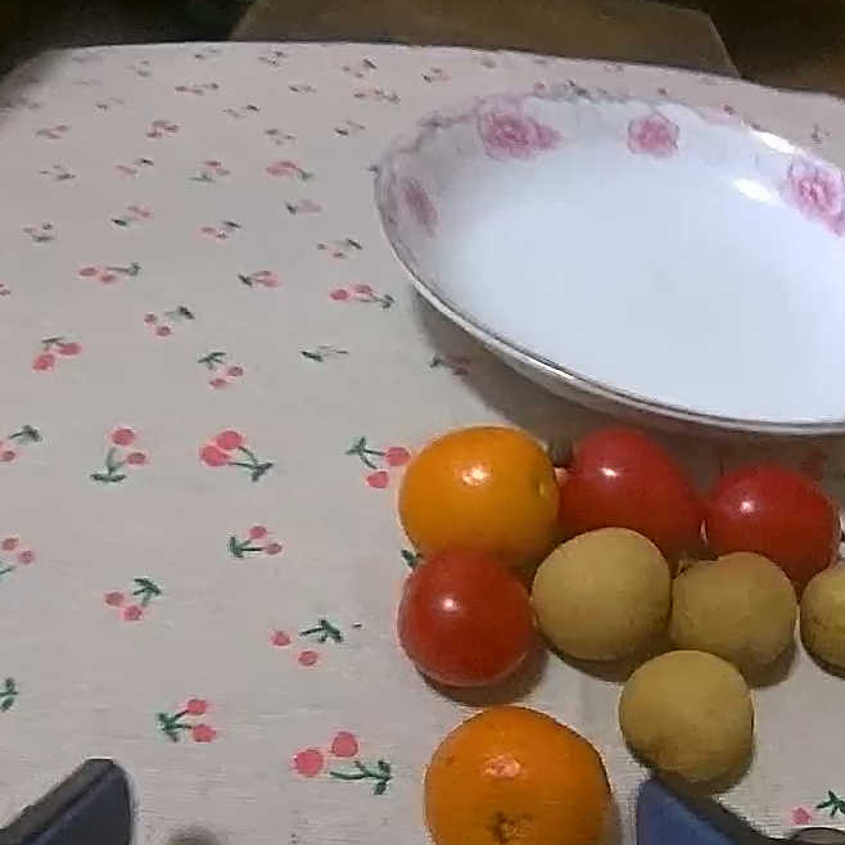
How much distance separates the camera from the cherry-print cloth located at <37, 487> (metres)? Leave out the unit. 0.233
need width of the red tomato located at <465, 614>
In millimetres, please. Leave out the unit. 28
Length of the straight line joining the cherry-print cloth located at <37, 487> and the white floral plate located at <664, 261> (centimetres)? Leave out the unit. 20.8
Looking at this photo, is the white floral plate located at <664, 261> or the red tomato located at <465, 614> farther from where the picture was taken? white floral plate
